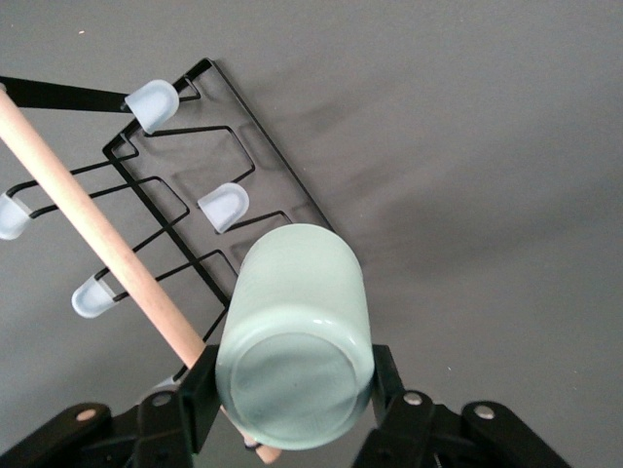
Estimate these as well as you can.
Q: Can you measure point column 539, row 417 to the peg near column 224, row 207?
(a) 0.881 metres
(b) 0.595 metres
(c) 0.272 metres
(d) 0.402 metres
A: d
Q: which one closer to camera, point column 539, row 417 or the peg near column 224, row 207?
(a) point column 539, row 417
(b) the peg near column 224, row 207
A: b
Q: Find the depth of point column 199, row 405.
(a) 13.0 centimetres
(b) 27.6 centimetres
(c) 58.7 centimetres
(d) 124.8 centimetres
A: a
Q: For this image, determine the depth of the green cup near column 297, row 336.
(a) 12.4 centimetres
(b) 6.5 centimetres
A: a
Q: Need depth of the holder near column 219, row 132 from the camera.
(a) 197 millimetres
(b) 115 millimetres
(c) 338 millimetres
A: c
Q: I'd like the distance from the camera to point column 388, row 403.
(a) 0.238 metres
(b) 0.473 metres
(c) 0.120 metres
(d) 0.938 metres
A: c
